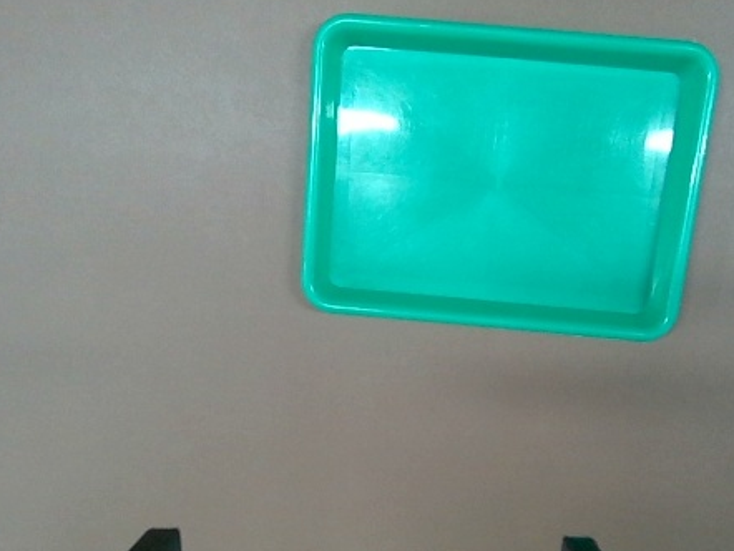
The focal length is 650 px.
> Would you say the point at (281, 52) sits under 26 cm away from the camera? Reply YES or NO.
NO
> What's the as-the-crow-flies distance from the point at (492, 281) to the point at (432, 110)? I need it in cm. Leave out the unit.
16.1
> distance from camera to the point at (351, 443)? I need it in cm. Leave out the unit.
62.8
